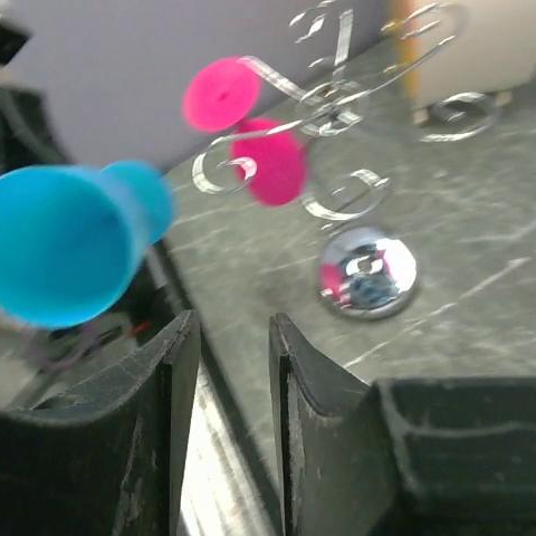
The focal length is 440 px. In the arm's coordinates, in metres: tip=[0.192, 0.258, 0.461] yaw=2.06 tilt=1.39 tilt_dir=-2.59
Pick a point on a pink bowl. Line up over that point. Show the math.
Pink bowl: pixel (222, 94)
Spot straight below the gripper: (375, 448)
Error right in the image: about -0.070 m
Error up in the image: about 0.272 m
Image right, in the arm's axes = (cos(yaw), sin(yaw)) = (cos(2.06), sin(2.06)) = (-0.470, 0.883)
Image up, in the arm's axes = (-sin(yaw), cos(yaw)) = (-0.883, -0.470)
Move = error right * image right + error up * image up = -0.070 * (-0.470, 0.883) + 0.272 * (-0.883, -0.470) = (-0.207, -0.190) m
Target = tip + move = (0.192, 0.258) + (-0.207, -0.190) = (-0.015, 0.068) m
Distance to move = sqrt((-0.207)^2 + (-0.190)^2) = 0.281 m
Lined up before the move (within 0.02 m)? 0.281 >= 0.02, so no
